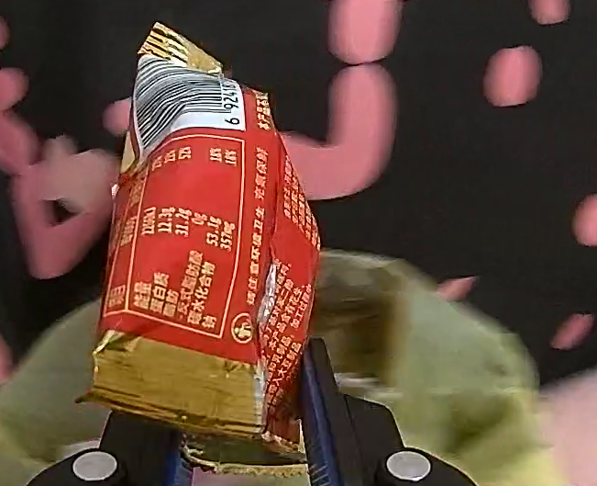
If I'm looking through this camera, how far away is the surface at [359, 127] (centimeters)? Format: JSON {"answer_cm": 31.9}
If I'm looking through this camera, how far away is the surface at [480, 105] (centimeters)? Format: JSON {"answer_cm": 35.6}
If I'm looking through this camera, how far away is the surface at [451, 408] (centimeters)? Format: JSON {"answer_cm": 21.0}
If I'm looking through this camera, how far away is the surface at [525, 437] (centimeters)? Format: JSON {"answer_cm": 18.6}
If I'm looking through this camera, how far away is the surface at [514, 377] (centimeters)? Format: JSON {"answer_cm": 20.3}
If I'm looking through this camera, how far away is the surface at [7, 235] (centimeters)? Format: JSON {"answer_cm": 31.1}
If I'm looking through this camera, how far away is the surface at [161, 432] (centimeters)? Format: JSON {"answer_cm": 9.1}
Estimate the distance that separates the surface at [161, 432] and the surface at [480, 105]. Answer in centimeters. Format: JSON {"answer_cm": 32.5}
